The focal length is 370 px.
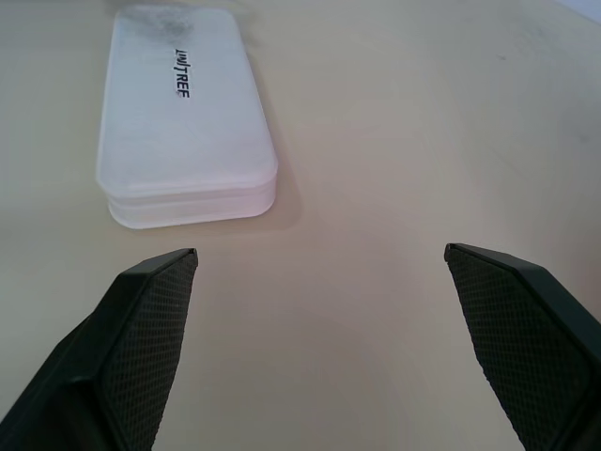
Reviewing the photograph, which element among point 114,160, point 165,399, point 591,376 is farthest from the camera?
point 114,160

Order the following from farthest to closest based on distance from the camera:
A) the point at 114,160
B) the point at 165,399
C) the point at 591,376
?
the point at 114,160 → the point at 165,399 → the point at 591,376

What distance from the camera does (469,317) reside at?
0.091m

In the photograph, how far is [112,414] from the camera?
0.058m

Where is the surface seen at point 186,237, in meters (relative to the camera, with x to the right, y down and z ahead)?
(-0.049, 0.005, 0.167)

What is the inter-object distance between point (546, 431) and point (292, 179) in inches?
6.03

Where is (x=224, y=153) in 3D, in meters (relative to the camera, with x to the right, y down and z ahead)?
(-0.031, -0.031, 0.161)

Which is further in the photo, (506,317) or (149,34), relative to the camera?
(149,34)

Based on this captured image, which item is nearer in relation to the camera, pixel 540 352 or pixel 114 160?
pixel 540 352

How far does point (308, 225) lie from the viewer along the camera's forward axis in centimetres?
18.0

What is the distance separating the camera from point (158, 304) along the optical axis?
0.242 feet

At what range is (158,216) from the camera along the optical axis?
0.523 feet

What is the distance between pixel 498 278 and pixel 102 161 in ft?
0.479

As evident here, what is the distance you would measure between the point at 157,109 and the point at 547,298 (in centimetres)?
16.6

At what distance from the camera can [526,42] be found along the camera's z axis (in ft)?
1.155

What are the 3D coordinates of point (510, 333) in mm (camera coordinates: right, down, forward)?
(43, 21, 73)

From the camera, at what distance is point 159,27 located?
209 mm

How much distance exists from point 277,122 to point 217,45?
5.4cm

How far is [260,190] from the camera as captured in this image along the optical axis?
0.163 meters

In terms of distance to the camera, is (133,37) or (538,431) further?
(133,37)

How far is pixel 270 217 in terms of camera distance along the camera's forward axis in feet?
0.592

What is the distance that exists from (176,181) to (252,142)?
0.131 ft

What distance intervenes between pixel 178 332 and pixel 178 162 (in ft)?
0.288
